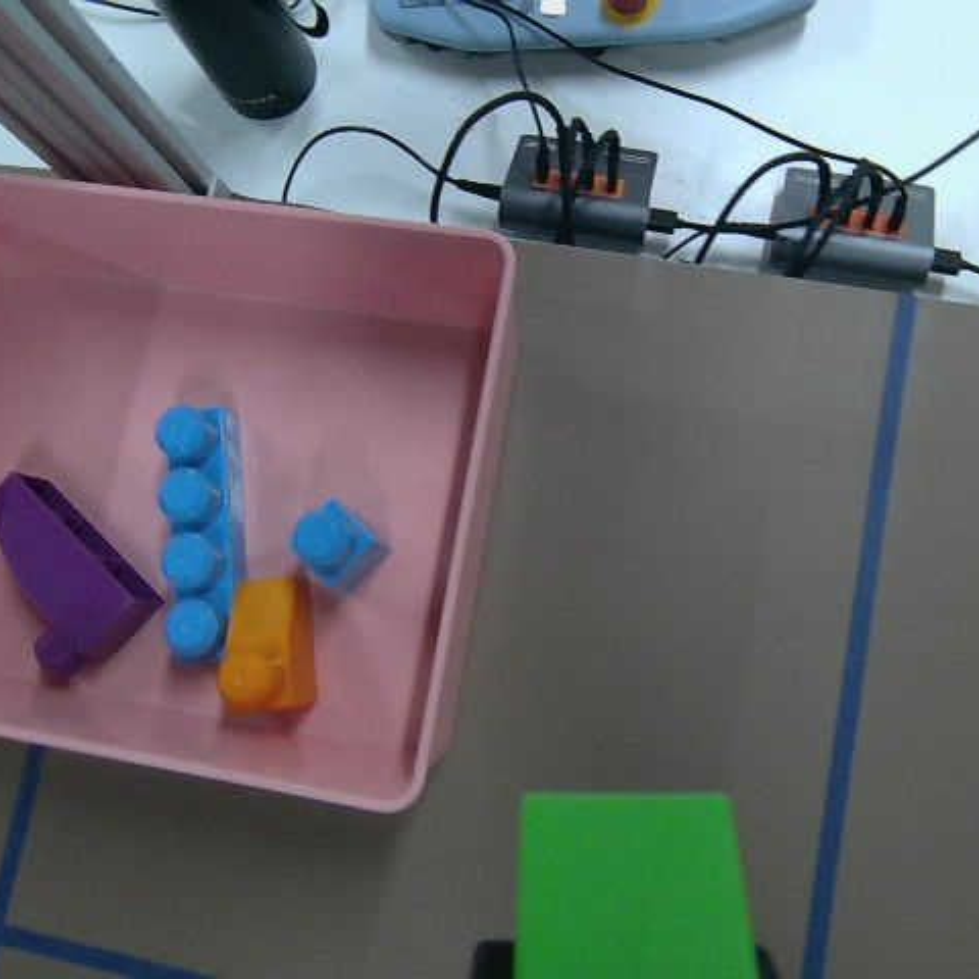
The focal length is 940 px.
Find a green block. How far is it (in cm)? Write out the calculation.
Location: (631, 878)
Edges: (519, 886), (745, 886)
Size in pixels = 745 - 519 = 226 px
Actual size ≈ 3.4 cm
Depth = focal length * actual size / size in pixels = 940 * 3.4 / 226 = 14.1 cm
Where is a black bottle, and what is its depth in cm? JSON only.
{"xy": [245, 41], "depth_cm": 58.3}
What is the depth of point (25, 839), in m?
0.475
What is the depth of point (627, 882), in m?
0.144
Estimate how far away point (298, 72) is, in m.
0.638
